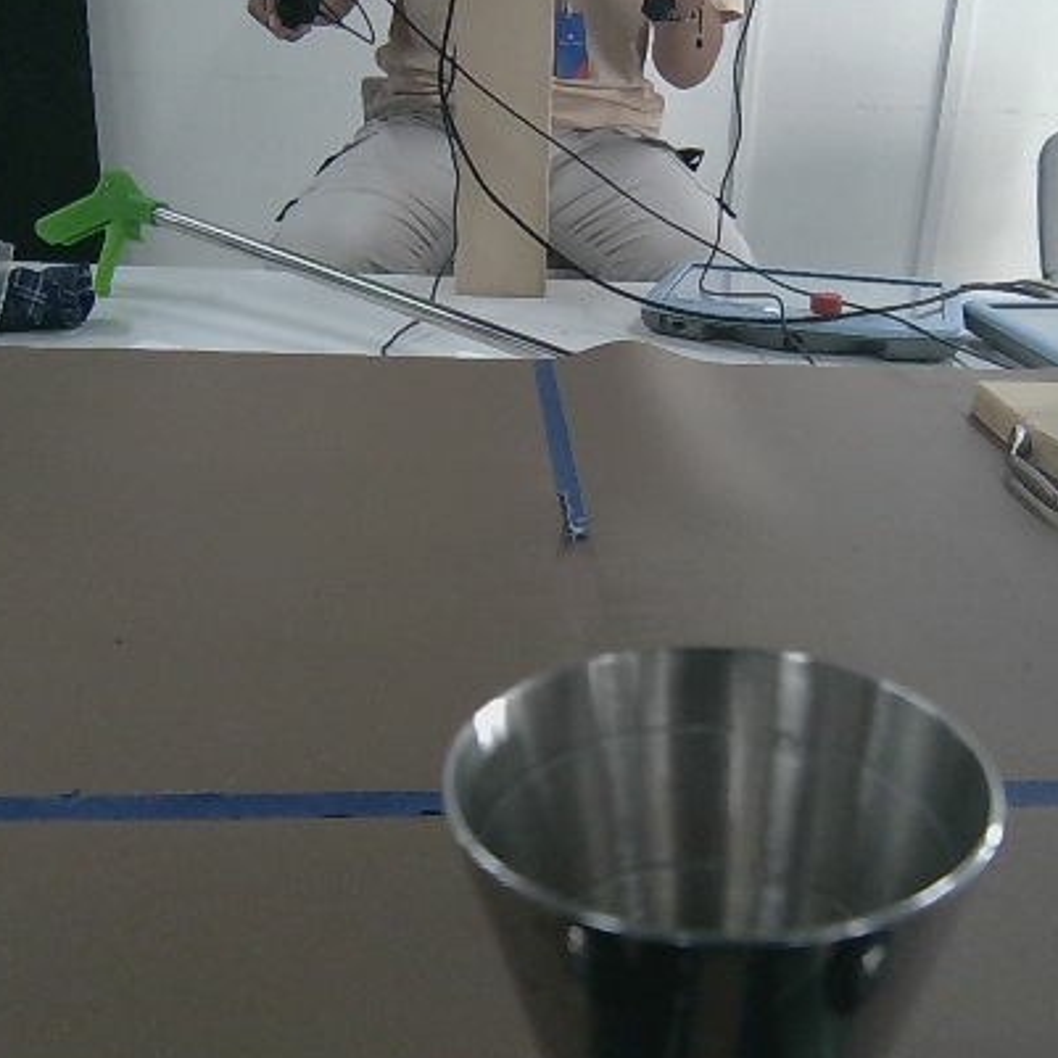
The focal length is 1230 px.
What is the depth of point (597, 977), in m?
0.160
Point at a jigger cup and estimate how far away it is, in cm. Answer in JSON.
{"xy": [718, 842], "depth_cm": 21.4}
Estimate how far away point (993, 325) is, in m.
1.145
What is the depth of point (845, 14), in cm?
247.0
